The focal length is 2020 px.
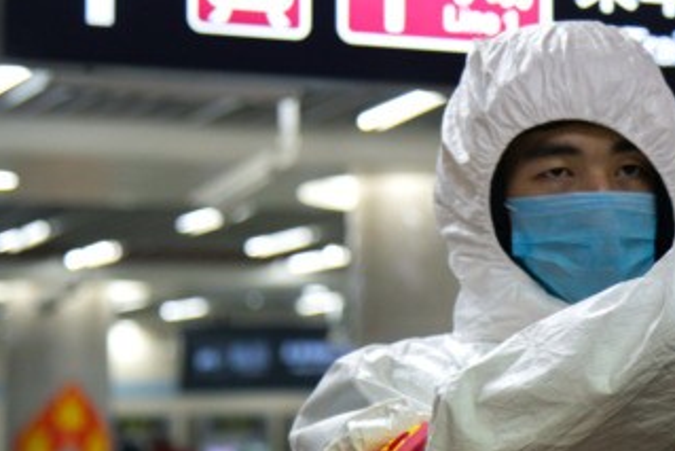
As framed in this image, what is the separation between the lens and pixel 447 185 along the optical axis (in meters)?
2.76

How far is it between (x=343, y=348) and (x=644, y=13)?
723 inches

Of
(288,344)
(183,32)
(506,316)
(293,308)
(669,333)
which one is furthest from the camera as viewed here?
(293,308)

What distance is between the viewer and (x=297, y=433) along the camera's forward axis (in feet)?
8.29

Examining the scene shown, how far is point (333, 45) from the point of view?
5.44 metres

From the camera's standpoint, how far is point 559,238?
264cm

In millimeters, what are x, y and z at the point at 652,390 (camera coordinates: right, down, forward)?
(288, 151, 1841)

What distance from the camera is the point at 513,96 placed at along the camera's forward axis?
272 centimetres

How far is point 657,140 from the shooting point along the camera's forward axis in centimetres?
268

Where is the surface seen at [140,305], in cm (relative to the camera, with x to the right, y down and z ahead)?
(-318, 130, 3314)

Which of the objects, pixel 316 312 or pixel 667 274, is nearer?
pixel 667 274

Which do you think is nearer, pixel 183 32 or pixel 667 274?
pixel 667 274

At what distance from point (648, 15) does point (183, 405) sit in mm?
27749

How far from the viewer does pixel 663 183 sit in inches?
107

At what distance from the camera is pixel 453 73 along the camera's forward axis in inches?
219

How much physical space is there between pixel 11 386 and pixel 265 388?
3396 millimetres

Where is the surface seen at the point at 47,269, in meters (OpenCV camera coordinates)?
(-3.59, 0.55, 25.42)

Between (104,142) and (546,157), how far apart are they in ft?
40.5

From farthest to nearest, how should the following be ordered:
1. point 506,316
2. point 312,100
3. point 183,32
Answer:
point 312,100, point 183,32, point 506,316

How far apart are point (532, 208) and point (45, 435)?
23550mm

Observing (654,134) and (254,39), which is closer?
(654,134)

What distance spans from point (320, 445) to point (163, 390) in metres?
34.1

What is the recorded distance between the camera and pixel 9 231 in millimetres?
21871
